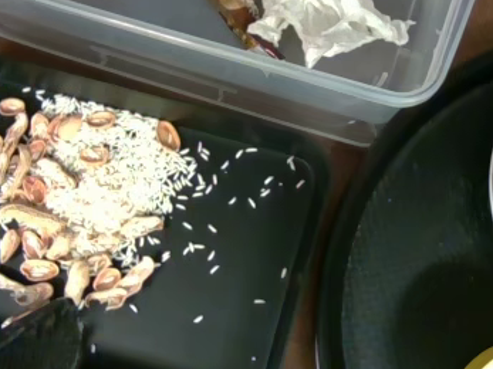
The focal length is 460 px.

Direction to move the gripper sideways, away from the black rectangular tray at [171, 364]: right.
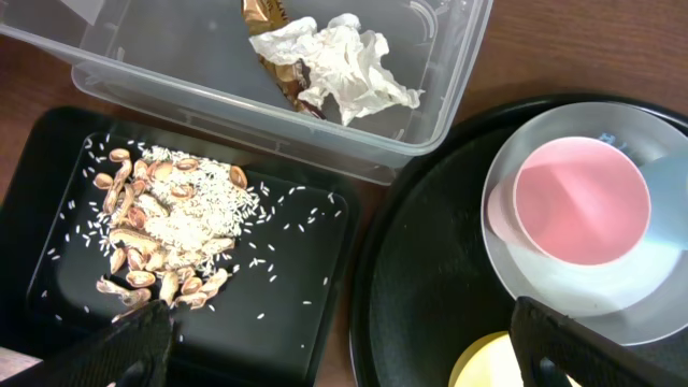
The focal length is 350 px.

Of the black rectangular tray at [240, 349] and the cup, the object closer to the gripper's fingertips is the black rectangular tray.
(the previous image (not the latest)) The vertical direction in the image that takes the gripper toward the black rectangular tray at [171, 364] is down.
